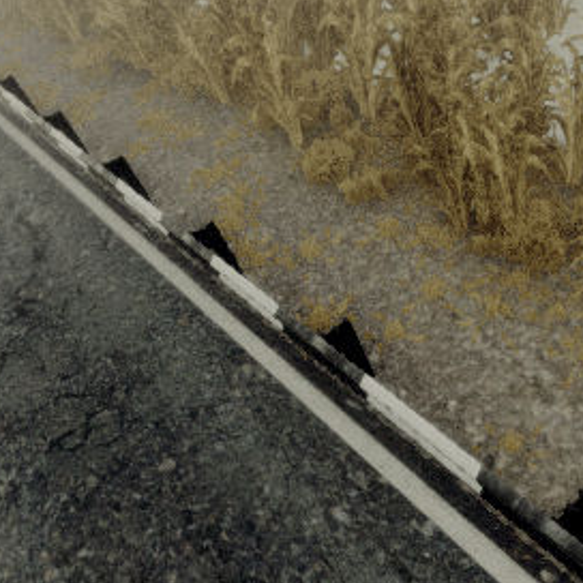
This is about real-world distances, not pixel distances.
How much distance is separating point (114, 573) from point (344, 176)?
179 inches

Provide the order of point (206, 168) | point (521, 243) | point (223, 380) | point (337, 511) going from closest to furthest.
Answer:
point (337, 511) < point (521, 243) < point (223, 380) < point (206, 168)

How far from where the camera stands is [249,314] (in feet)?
22.5

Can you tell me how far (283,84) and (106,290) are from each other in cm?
306

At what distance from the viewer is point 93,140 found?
10389mm

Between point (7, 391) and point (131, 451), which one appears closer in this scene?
point (131, 451)

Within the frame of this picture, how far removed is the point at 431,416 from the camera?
5531 millimetres

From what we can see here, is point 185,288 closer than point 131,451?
No

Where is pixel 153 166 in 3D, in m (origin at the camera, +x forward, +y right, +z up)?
(9.38, -1.87, 1.75)

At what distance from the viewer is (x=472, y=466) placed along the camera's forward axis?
13.5 ft

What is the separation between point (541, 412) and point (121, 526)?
11.0 ft

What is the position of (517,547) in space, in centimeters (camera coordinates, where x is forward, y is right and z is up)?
(464, 150, -166)

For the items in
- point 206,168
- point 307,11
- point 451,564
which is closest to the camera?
point 451,564

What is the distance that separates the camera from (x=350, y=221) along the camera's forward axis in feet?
24.1

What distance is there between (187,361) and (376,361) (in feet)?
5.85

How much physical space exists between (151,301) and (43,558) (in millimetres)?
2600

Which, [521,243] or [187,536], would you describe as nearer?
[187,536]

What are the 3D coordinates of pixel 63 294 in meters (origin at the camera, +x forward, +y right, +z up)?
(7.81, -2.51, 0.00)

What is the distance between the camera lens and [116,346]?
6.99 m

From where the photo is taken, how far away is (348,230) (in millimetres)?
7266

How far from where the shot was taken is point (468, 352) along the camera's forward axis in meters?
5.81

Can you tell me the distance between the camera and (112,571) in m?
5.39

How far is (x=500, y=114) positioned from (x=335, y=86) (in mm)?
2852
